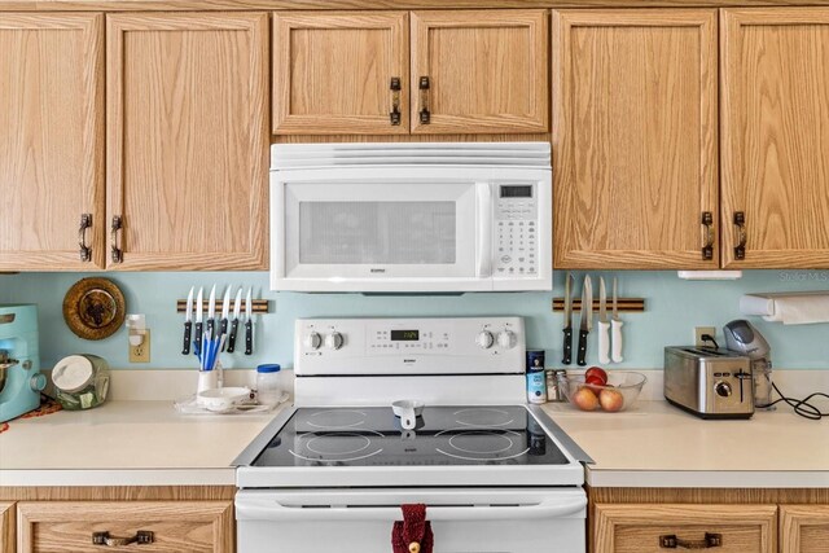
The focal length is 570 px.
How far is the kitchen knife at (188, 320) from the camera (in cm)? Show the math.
Edges: (191, 287), (185, 355)
Physical size across the line of sight ≈ 23.2 cm
Apparent size = √((191 − 185)² + (355 − 287)²) = 68 px
Distance from the camera = focal length × physical size / apparent size = 570 × 23.2 / 68 = 194.5 cm
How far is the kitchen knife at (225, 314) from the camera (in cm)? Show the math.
Edges: (227, 285), (222, 351)
Physical size across the line of sight ≈ 22.7 cm
Apparent size = √((227 − 222)² + (351 − 285)²) = 66 px
Distance from the camera = focal length × physical size / apparent size = 570 × 22.7 / 66 = 196.0 cm
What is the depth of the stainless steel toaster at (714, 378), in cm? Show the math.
Edges: (663, 382), (754, 382)
Physical size across the line of sight ≈ 27.1 cm
Apparent size = 754 − 663 = 91 px
Distance from the camera = focal length × physical size / apparent size = 570 × 27.1 / 91 = 169.7 cm
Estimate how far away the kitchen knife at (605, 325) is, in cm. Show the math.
Edges: (604, 278), (604, 364)
Physical size across the line of sight ≈ 29.8 cm
Apparent size = 364 − 278 = 86 px
Distance from the camera = focal length × physical size / apparent size = 570 × 29.8 / 86 = 197.5 cm
